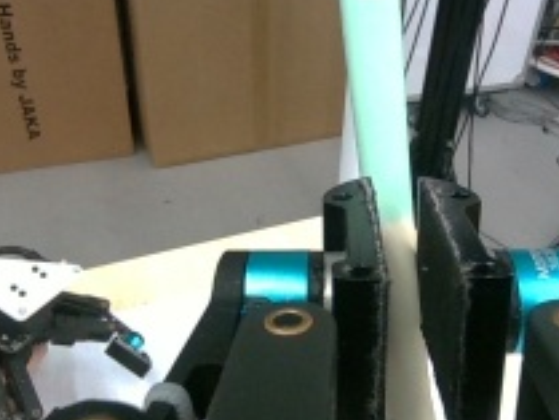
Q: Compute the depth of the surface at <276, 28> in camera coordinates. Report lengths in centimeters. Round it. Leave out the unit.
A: 189
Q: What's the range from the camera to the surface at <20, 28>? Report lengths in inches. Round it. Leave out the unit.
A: 69
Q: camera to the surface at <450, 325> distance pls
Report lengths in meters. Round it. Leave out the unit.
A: 0.08
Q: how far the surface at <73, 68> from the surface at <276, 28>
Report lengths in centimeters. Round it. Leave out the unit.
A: 65
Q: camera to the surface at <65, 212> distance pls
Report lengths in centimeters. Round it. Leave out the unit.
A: 185
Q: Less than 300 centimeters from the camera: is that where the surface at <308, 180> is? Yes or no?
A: yes
